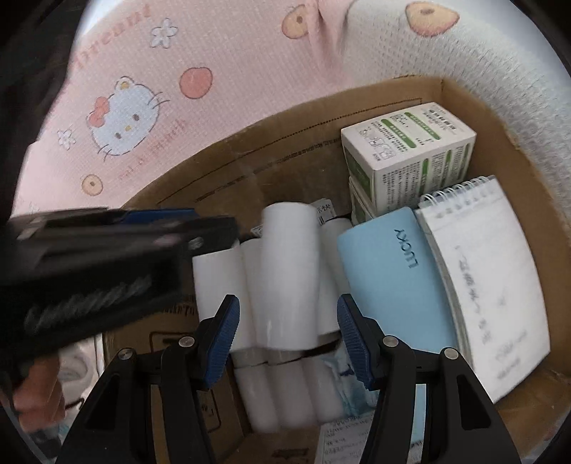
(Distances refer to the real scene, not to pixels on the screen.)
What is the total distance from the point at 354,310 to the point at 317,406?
0.16 metres

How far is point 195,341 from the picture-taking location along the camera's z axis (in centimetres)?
7.6

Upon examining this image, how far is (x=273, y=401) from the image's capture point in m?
0.19

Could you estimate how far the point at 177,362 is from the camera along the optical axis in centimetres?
6.3

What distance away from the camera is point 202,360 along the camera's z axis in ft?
0.23

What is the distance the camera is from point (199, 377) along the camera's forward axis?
0.203ft

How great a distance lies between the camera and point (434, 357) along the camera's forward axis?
66 mm

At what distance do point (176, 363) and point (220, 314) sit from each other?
36mm

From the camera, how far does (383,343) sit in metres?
0.07

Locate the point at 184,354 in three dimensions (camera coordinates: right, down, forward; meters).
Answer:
(-0.038, 0.043, 0.068)

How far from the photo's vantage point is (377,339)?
0.08 metres

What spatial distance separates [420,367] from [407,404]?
0.03m

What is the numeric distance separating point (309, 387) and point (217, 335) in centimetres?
16.5

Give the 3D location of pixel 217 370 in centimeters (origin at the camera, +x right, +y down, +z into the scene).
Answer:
(-2.8, 5.3, 7.4)
